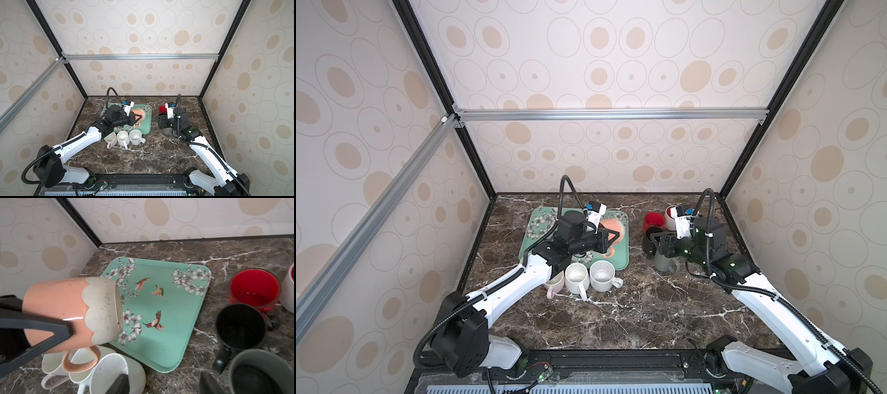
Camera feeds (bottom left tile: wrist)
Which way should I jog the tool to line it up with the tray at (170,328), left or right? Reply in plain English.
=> In the photo, the tray at (170,328) is found to the right of the gripper.
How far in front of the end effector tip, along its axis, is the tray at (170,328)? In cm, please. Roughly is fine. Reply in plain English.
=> Only counting the approach direction, the tray at (170,328) is forward of the fingertip plane by 25 centimeters.
